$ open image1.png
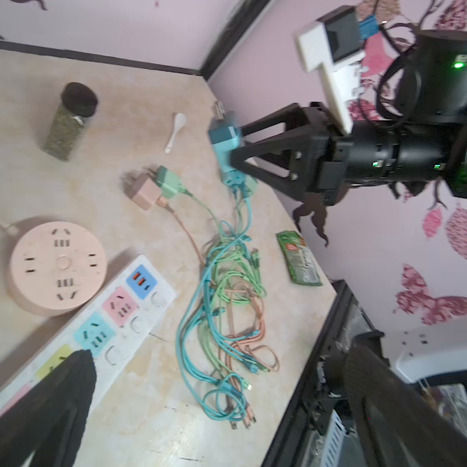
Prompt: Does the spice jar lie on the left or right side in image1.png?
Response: left

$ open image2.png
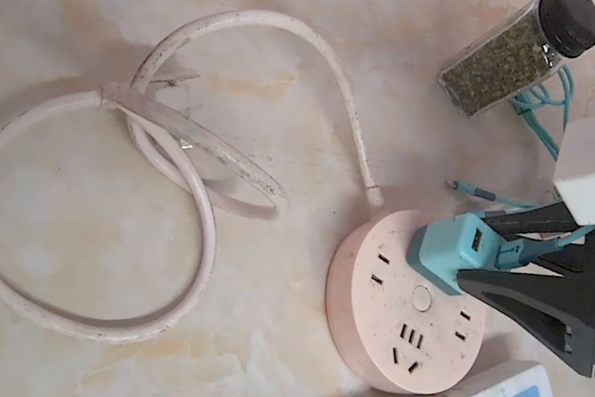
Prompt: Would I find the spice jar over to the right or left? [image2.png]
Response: right

